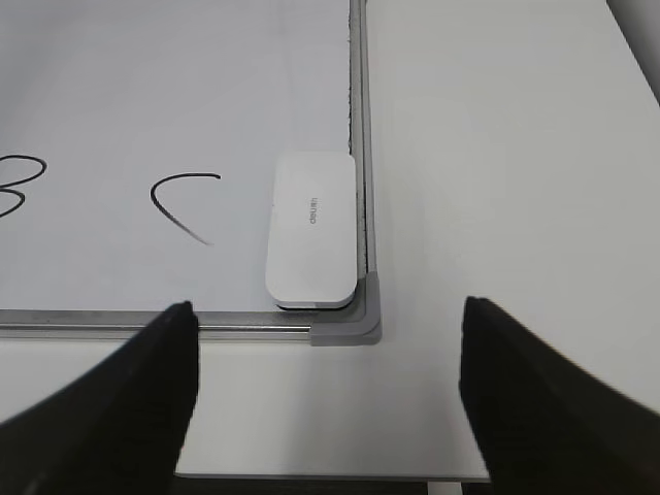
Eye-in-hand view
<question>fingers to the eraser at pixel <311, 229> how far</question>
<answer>23.4 centimeters</answer>
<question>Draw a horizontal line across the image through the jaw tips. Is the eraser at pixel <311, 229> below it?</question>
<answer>no</answer>
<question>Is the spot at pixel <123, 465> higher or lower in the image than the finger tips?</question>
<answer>lower</answer>
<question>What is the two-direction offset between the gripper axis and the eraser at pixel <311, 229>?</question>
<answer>left by 0.7 centimeters, then down by 7.3 centimeters</answer>
